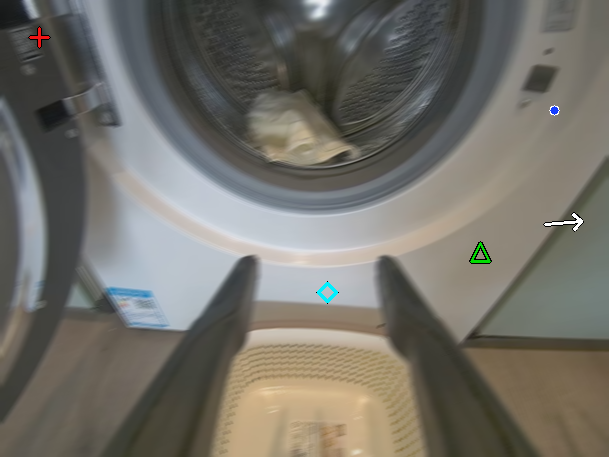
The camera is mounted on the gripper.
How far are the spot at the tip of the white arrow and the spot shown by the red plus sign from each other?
55.5 cm
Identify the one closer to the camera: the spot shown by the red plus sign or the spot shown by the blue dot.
the spot shown by the red plus sign
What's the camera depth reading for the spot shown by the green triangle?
38.6 cm
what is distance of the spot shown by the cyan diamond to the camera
45.8 cm
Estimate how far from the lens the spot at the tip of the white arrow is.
34.6 cm
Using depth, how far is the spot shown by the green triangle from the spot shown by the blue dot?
18.3 cm
